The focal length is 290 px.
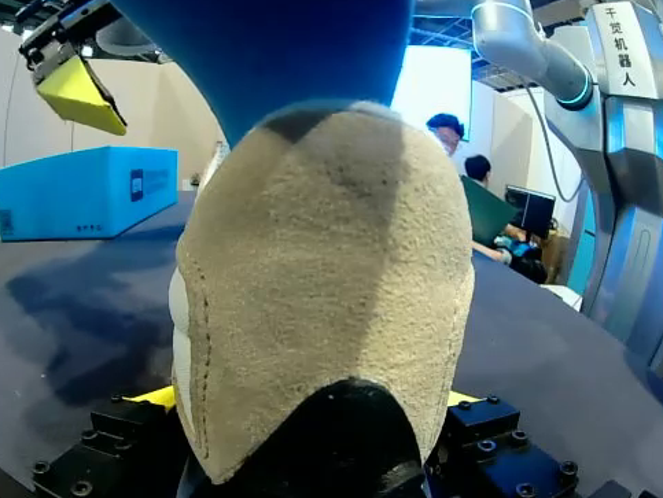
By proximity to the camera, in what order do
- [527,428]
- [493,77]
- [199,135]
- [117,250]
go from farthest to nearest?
[493,77] > [199,135] > [117,250] > [527,428]

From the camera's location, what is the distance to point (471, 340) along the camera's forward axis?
20.4cm

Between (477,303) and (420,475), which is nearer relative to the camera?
(420,475)

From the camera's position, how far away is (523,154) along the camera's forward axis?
2.433 meters

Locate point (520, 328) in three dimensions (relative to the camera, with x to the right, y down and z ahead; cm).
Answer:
(18.6, 7.2, 23.1)

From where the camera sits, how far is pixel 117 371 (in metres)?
0.121

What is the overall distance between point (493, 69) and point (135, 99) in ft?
13.131

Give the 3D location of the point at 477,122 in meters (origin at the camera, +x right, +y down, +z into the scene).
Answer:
(1.280, -1.118, 2.142)

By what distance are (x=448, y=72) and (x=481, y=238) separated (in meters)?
1.209

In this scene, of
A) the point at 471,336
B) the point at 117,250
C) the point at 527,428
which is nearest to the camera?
the point at 527,428

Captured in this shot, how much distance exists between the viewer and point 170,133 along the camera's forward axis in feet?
7.252

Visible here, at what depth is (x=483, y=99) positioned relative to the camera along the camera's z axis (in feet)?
6.884

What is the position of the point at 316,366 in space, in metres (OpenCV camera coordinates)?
(-0.003, 0.023, 0.052)

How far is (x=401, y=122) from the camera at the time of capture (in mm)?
57

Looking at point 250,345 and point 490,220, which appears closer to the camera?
point 250,345

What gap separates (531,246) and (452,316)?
2585 mm

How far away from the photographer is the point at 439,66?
155.2cm

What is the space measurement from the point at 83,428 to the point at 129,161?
43.5 centimetres

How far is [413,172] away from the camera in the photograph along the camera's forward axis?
5.7 centimetres

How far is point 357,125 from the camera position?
5.6 centimetres

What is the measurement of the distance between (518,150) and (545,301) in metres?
2.858

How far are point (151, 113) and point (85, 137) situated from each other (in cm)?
68.2

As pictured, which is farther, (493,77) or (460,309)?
(493,77)
